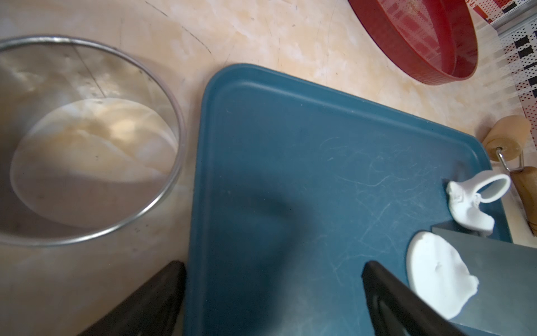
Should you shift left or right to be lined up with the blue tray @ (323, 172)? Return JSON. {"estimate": "right"}
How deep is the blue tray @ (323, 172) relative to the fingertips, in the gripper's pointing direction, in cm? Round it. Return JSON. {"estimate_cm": 6}
